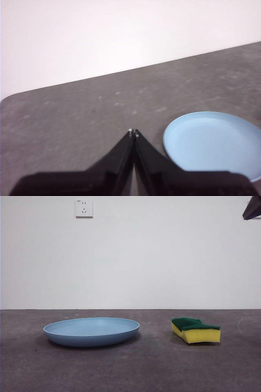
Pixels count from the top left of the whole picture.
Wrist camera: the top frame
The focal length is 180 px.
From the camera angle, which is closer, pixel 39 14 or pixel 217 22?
pixel 39 14

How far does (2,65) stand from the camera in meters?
0.70

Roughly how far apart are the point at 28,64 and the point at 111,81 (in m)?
0.33

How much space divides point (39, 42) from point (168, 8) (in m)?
0.52

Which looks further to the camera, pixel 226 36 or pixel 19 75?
pixel 226 36

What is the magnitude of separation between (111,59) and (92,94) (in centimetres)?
20.7

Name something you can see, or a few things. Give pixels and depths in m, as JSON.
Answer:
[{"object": "plate", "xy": [212, 143], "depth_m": 0.400}]

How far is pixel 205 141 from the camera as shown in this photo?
1.335 feet

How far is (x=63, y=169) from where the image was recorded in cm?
39.1

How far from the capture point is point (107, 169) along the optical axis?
0.08 meters

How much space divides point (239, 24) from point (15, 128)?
1.01m

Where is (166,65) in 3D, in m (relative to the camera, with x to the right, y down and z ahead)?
(0.147, -0.145, 0.829)

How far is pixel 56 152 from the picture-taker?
43.7cm

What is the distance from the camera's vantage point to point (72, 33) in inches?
28.08

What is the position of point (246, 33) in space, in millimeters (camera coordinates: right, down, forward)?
(557, -320, 918)

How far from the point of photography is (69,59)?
757 millimetres

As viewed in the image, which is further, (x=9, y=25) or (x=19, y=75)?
(x=19, y=75)

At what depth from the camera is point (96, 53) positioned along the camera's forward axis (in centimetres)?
77.2
